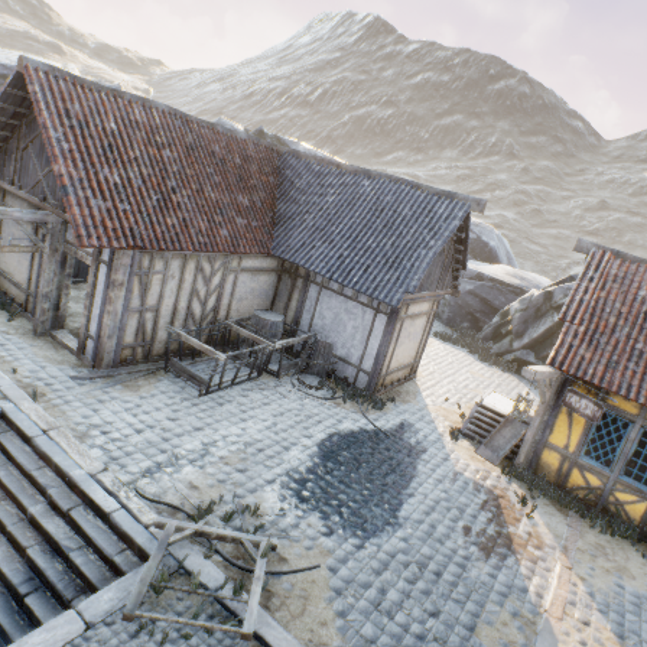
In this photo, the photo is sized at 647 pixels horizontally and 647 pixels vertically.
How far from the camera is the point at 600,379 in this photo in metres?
9.65

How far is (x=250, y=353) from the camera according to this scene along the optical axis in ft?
43.1

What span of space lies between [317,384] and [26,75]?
9.54 meters

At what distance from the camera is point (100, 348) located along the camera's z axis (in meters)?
10.8

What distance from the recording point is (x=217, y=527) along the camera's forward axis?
7.48 meters

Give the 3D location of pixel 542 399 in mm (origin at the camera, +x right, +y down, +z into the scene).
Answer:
(5141, 1759, 10445)

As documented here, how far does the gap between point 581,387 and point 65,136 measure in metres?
12.4

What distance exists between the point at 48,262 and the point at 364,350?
797 centimetres

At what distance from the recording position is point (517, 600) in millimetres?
7473

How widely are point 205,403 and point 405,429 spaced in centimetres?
494

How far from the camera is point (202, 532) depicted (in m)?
7.17

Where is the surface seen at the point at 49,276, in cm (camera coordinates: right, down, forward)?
(-626, -113, 1139)

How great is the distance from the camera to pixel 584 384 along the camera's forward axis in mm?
9753

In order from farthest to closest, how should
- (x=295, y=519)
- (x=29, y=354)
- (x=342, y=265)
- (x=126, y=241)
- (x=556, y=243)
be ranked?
(x=556, y=243)
(x=342, y=265)
(x=29, y=354)
(x=126, y=241)
(x=295, y=519)

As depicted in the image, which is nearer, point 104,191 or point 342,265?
point 104,191

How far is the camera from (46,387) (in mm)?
9924

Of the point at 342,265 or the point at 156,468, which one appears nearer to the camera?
the point at 156,468

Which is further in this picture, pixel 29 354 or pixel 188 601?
pixel 29 354

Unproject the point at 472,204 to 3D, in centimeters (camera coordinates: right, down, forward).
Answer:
(420, -333, 1232)

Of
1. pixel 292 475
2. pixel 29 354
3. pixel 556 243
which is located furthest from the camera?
pixel 556 243

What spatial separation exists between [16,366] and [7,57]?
2423 centimetres

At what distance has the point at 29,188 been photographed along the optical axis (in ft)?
37.4

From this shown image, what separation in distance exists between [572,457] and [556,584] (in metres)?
3.33
